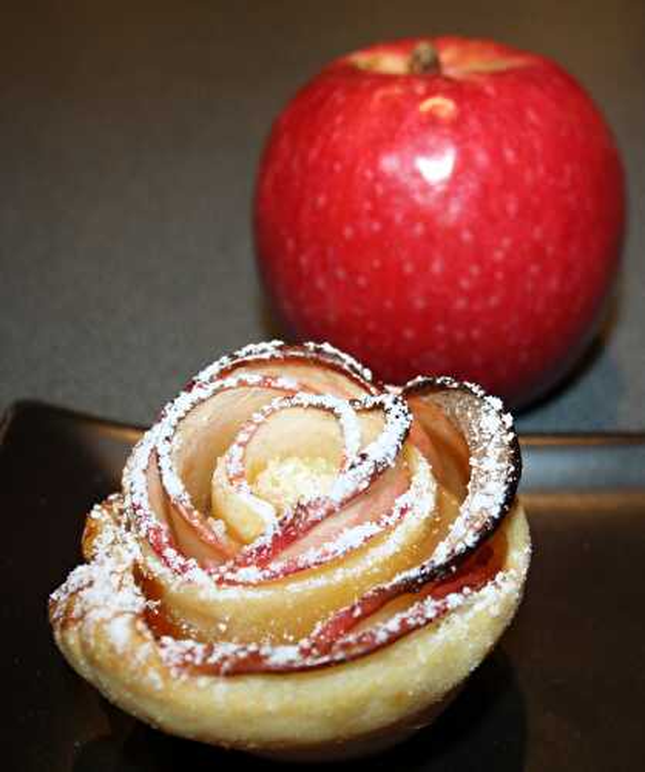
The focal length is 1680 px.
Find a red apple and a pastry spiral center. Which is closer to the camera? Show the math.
Red apple: pixel (443, 213), depth: about 37.0 cm
Pastry spiral center: pixel (293, 480), depth: about 29.3 cm
Compare the depths: 29.3 < 37.0
Answer: pastry spiral center
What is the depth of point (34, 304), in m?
0.48
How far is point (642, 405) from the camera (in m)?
0.43
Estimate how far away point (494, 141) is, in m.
0.37
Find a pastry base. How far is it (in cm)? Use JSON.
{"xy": [297, 698], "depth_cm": 26.4}
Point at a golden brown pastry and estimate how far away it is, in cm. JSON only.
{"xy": [300, 555], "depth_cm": 27.2}
